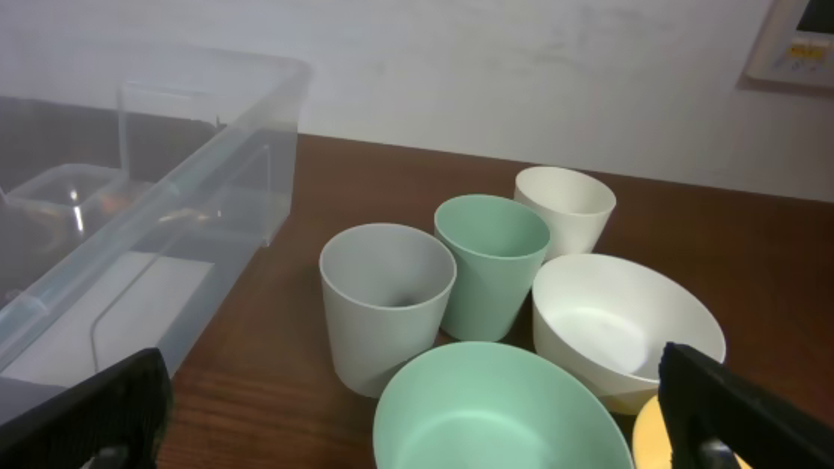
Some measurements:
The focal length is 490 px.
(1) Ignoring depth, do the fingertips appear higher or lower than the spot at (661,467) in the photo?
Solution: higher
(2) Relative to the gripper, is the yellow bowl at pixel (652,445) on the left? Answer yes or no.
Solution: no
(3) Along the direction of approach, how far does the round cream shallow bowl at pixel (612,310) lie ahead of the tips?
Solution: 227 millimeters
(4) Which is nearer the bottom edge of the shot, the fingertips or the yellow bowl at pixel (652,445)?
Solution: the yellow bowl at pixel (652,445)
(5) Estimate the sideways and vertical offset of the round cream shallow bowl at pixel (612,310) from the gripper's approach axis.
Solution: right 156 millimeters, then down 159 millimeters
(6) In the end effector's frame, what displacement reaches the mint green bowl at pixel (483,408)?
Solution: right 45 millimeters, then down 154 millimeters, then forward 131 millimeters
